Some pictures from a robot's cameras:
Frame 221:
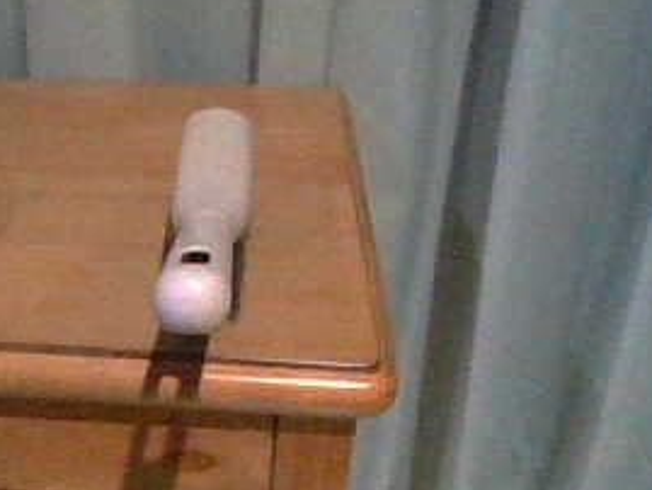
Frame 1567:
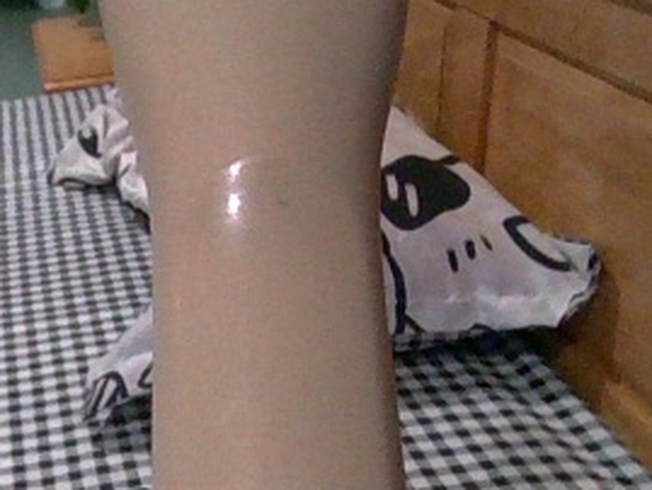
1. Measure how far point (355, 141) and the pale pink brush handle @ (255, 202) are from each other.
0.013 m
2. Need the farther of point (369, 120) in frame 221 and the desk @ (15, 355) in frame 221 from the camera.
point (369, 120) in frame 221
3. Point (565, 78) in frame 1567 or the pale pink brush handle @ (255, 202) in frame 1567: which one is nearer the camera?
the pale pink brush handle @ (255, 202) in frame 1567
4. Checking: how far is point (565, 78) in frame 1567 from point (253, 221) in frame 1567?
0.727 m
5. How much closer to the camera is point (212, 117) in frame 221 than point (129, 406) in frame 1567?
0.278 m
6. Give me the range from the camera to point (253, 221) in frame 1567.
0.092 m
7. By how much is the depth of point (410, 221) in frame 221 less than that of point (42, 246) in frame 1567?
0.142 m
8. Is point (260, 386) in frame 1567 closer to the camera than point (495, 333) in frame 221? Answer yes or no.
yes
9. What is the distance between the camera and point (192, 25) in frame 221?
0.808 m
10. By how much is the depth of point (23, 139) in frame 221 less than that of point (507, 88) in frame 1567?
0.221 m
